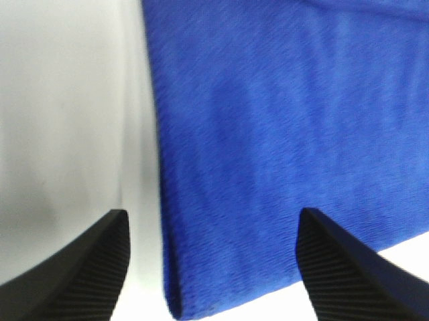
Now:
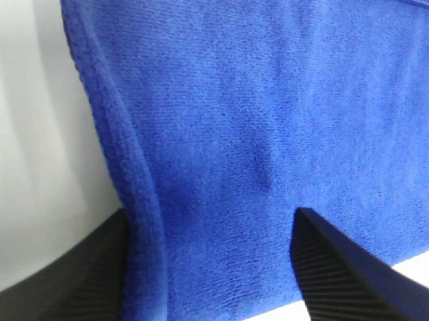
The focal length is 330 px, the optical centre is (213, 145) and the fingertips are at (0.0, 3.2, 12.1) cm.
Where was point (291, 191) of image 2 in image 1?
[325, 180]
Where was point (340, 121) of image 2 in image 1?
[360, 122]
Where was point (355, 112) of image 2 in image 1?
[372, 113]
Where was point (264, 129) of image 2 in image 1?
[303, 131]
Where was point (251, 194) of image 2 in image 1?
[293, 183]
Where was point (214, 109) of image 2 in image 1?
[267, 118]
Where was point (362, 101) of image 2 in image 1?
[378, 104]
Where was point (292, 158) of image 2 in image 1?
[324, 153]
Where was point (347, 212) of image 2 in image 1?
[369, 196]
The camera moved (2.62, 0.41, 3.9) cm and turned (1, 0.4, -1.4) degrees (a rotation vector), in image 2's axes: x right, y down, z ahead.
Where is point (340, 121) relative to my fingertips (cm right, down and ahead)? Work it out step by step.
Match in image 1: (360, 122)
Lens distortion: small
Without the rotation = (360, 122) rotated by (-1, -0.4, 1.4) degrees = (358, 131)
Shift in x = 358 - 340 = 18 px
Pixels from centre = 358 - 213 = 145 px
Depth = (focal length × move right - pixels from centre × move ahead) / shift = (330 × 2.62 - 145 × 3.9) / 18 = (864.6 - 565.5) / 18 = 299.1 / 18 = 16.6 cm
Right of the camera = (x - centre x) × depth / focal length = (340 - 213) × 16.6 / 330 = 6.4 cm
Down from the camera = (y - centre y) × depth / focal length = (121 - 145) × 16.6 / 330 = -1.2 cm
From the fingertips = (right, down, depth) - fingertips = (6.4, -1.2, 16.6) - (0.0, 3.2, 12.1) = (6.4, -4.4, 4.5) cm
Between the fingers? no
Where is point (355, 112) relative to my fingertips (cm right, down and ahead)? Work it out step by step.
Match in image 1: (372, 113)
Lens distortion: small, but the shift is too small to rely on once the turn is undone
Depth ≈ 17.4 cm
Right of the camera = (x - centre x) × depth / focal length = (355 - 213) × 17.4 / 330 = 7.5 cm
Down from the camera = (y - centre y) × depth / focal length = (112 - 145) × 17.4 / 330 = -1.7 cm
From the fingertips = (right, down, depth) - fingertips = (7.5, -1.7, 17.4) - (0.0, 3.2, 12.1) = (7.5, -4.9, 5.3) cm
Between the fingers? no
